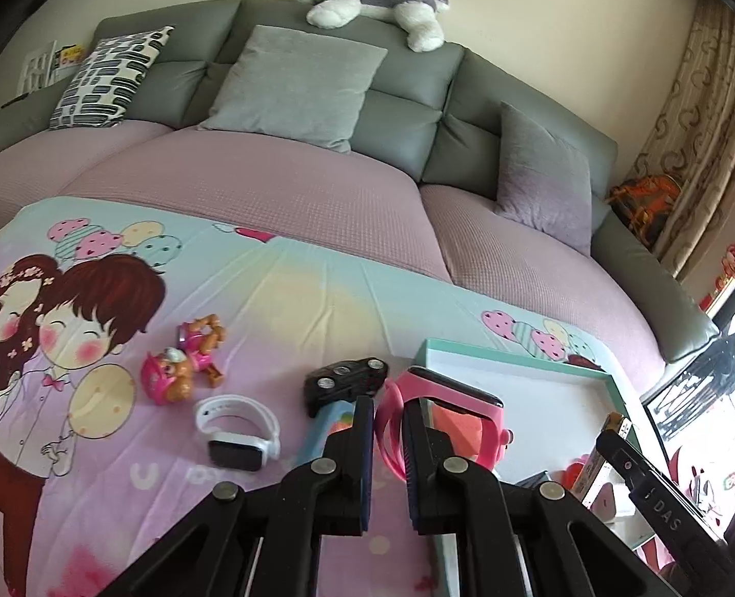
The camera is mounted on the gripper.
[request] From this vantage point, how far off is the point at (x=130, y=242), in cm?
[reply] 28.3 centimetres
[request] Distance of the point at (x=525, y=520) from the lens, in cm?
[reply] 5.6 centimetres
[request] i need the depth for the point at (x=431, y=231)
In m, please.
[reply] 0.595 metres
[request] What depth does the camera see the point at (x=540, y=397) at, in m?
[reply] 0.297 metres
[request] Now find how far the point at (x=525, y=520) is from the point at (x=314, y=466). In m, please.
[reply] 0.057 metres
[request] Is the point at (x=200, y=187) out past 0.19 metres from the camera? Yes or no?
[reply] yes
